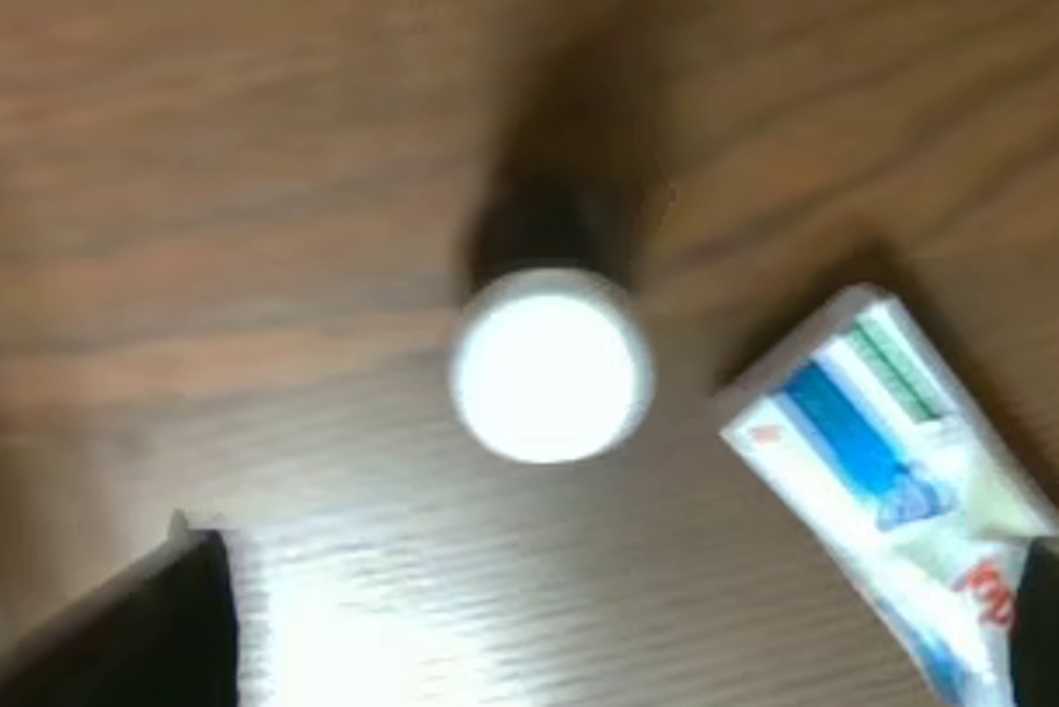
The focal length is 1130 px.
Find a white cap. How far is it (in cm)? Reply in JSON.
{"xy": [548, 353], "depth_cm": 18.2}
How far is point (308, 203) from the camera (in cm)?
28.9
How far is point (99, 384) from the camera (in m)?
0.29
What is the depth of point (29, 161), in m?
0.28
